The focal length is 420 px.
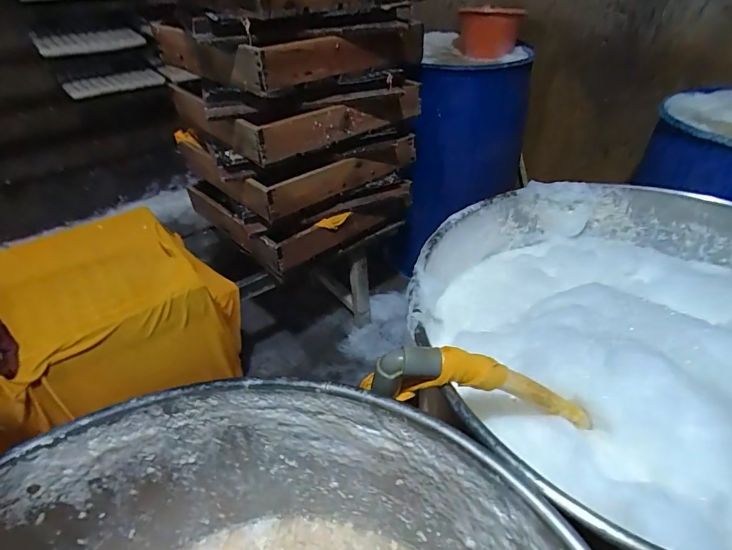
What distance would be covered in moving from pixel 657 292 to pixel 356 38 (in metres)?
0.871

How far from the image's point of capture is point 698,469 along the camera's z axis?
510 mm

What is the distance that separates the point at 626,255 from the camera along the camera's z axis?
899 millimetres

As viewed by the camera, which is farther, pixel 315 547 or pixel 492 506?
pixel 315 547

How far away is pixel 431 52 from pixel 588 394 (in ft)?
4.635

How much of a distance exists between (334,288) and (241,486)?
116.9 centimetres

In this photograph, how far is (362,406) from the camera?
0.526 metres

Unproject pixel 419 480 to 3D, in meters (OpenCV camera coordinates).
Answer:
(0.073, 0.277, 0.559)

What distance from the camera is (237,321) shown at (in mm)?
1327

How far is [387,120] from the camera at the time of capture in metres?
1.219

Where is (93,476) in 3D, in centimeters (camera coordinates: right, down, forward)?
(-34.9, 25.9, 55.7)

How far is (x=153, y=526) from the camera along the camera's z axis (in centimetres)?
66.6

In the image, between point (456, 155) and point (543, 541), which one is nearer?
point (543, 541)

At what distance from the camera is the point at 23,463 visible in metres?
0.497

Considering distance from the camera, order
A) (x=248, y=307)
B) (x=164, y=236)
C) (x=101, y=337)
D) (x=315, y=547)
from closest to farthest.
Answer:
(x=315, y=547) < (x=101, y=337) < (x=164, y=236) < (x=248, y=307)

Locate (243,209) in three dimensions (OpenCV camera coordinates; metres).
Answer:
(-0.352, -0.188, 1.245)

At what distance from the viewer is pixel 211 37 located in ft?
3.110

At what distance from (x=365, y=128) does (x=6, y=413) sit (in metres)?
1.079

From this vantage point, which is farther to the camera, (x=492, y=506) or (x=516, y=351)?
(x=516, y=351)

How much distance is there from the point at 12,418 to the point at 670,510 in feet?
4.019

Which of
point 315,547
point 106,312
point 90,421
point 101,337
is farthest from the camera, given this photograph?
point 106,312

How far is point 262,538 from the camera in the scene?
741 millimetres

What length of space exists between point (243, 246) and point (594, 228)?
983mm
